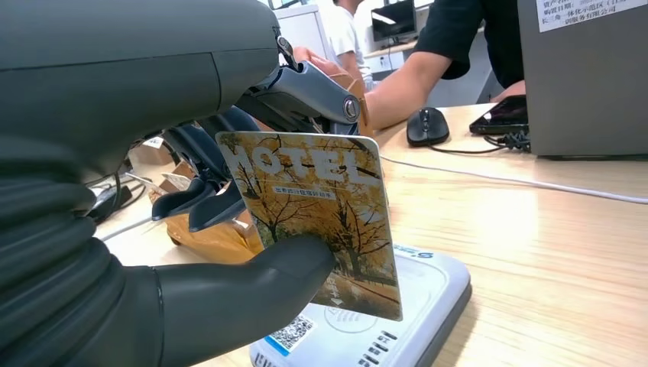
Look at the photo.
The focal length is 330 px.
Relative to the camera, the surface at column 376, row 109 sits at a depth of 23 inches.
